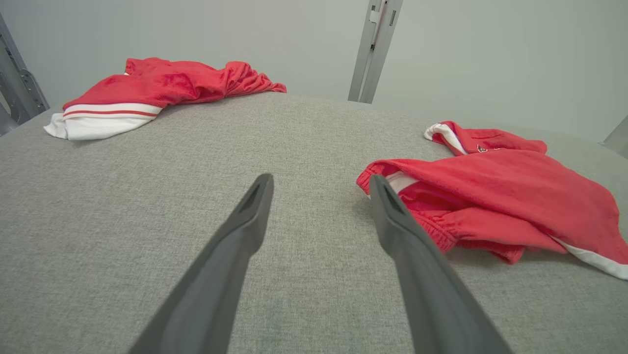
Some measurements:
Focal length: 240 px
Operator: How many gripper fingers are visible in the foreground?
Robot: There are two gripper fingers visible.
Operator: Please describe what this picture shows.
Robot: Two red garments with white trim lie crumpled on a grey, fabric-like surface in front of a gripper, with a pale wall and metal posts behind.
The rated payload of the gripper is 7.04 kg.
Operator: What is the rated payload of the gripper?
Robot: The rated payload of the gripper is 7.04 kg.
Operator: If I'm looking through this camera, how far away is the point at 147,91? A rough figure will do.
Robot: 29 cm
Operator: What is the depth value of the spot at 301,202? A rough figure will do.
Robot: 22 cm
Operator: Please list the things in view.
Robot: Red and white garments, grey surface, gripper fingers, metal posts, pale wall
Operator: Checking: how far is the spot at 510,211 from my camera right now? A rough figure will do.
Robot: 18 cm
